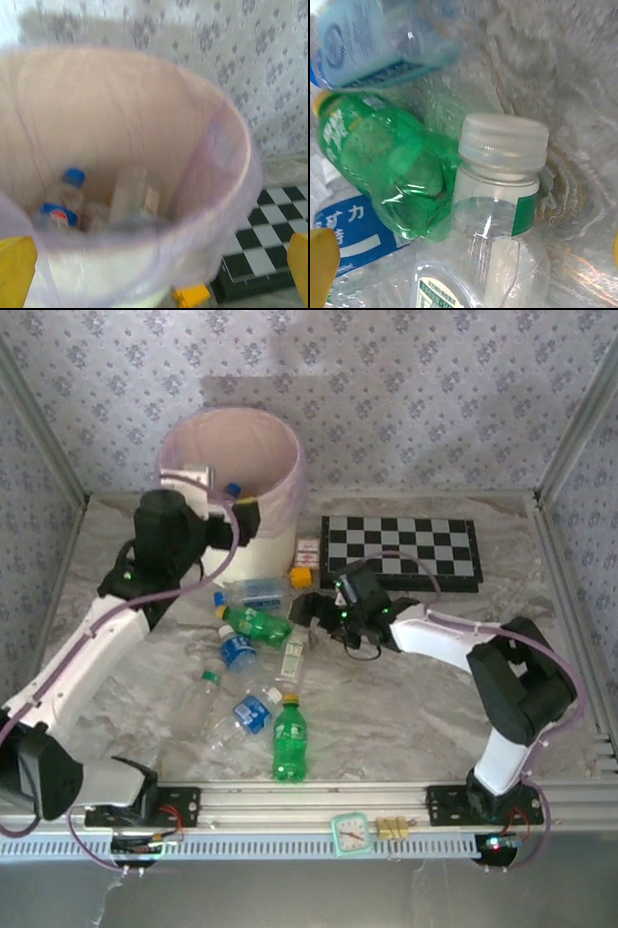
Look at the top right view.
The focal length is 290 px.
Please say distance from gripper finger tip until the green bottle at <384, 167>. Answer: About 3.2 inches
